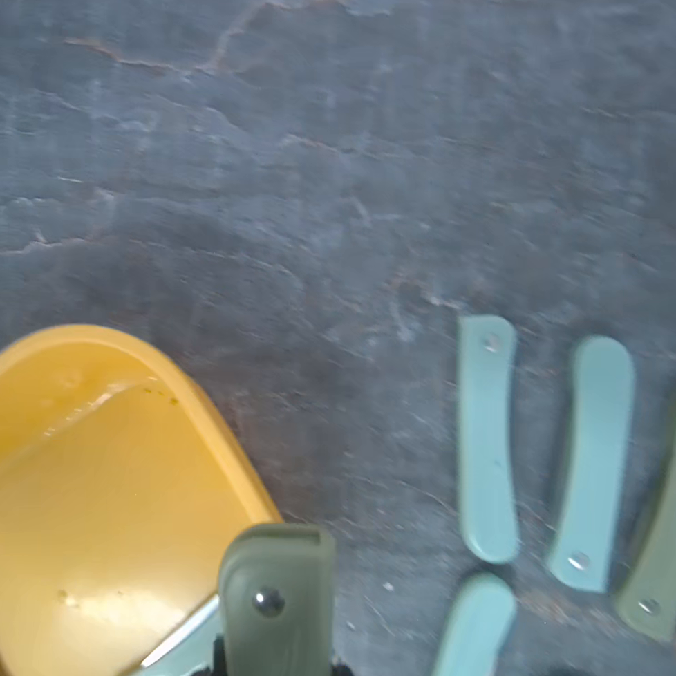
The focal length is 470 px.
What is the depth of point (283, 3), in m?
0.226
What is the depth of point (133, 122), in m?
0.234
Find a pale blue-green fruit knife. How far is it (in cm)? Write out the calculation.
Location: (604, 365)
Opposite edges: (565, 459), (624, 467)
Size in the image = sqrt((624 - 565)^2 + (467 - 459)^2) = 60 px
Real size ≈ 2.4 cm
Depth = focal length * real size / size in the image = 470 * 2.4 / 60 = 18.8 cm
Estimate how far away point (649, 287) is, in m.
0.201
